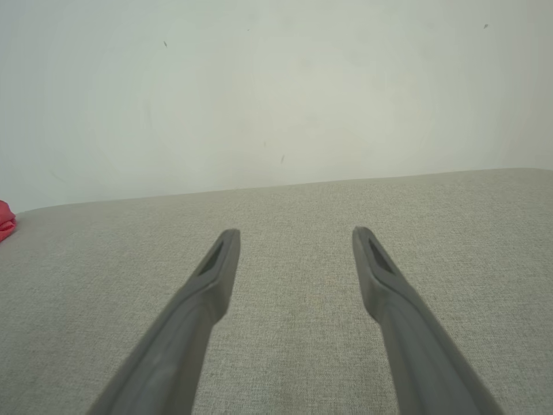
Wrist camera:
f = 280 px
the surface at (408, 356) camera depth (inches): 2.4
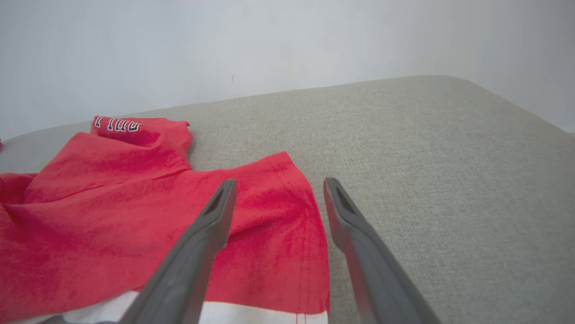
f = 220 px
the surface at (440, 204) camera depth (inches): 6.7
